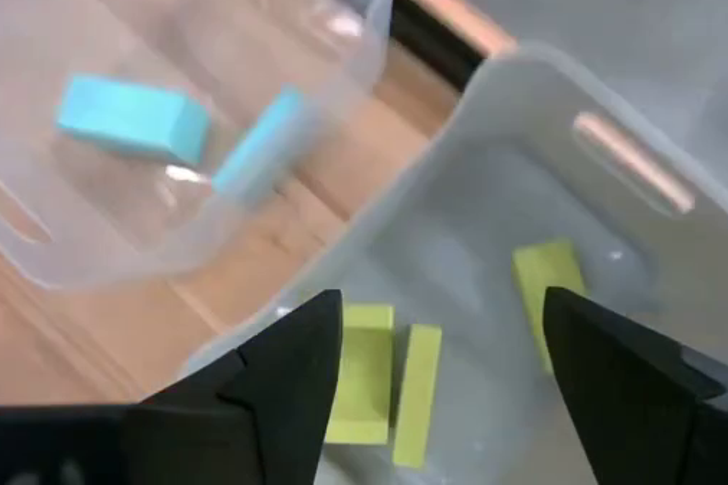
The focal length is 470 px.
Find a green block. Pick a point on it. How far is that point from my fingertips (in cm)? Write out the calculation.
Where the fingertips would meet: at (449, 307), depth ≈ 10.9 cm
Green block: at (358, 422), depth ≈ 21.3 cm
Forward = object depth − fingertip depth = 21.3 − 10.9 = 10.4 cm
Right of the fingertips ≈ -3.1 cm
Down from the fingertips ≈ 7.1 cm
Total distance = √(forward² + right² + down²) = √(10.4² + (-3.1)² + 7.1²) = 13.0 cm
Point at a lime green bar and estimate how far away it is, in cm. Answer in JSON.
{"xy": [547, 268], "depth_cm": 23.0}
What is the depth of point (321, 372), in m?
0.09
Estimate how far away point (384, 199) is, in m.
0.21
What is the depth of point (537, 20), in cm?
27.6
